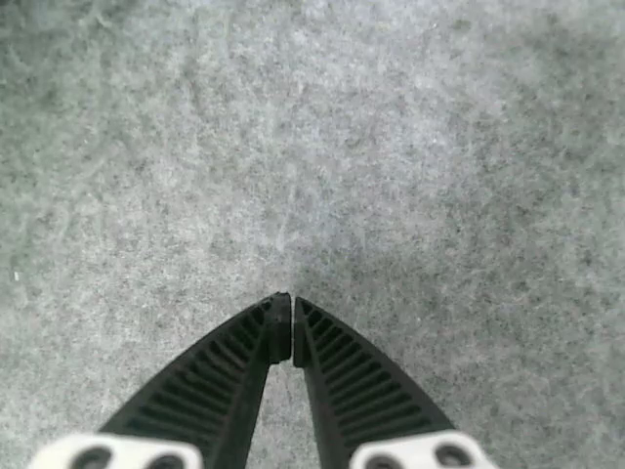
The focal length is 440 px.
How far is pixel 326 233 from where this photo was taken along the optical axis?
0.456 ft

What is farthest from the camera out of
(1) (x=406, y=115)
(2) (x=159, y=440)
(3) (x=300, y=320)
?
(1) (x=406, y=115)

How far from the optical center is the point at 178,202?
0.144m

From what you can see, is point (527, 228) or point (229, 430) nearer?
point (229, 430)

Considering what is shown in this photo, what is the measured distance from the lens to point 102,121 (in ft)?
0.486

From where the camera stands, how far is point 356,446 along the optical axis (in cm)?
7.7

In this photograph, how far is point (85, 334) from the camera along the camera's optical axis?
0.142 meters

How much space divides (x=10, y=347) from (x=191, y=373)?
0.093 m

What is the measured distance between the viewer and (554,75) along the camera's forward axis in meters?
0.138

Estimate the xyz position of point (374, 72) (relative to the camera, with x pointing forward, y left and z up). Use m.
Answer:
(0.142, -0.017, 0.052)

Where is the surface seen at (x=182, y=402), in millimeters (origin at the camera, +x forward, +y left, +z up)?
(84, 27, -32)

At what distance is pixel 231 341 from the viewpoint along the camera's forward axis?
104 mm

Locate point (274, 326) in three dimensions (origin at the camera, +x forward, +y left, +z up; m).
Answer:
(0.113, 0.012, -0.024)

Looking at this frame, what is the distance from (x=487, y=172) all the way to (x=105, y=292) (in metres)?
0.127

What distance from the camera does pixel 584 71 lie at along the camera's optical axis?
0.137 meters

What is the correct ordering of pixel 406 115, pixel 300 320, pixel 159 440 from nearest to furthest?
pixel 159 440
pixel 300 320
pixel 406 115

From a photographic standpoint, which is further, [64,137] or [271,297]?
[64,137]

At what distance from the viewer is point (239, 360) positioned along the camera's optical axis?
99mm

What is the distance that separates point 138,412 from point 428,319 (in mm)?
85

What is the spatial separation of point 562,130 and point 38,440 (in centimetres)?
19.2

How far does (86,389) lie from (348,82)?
0.424 feet

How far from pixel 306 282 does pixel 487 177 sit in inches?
2.57

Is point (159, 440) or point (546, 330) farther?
point (546, 330)
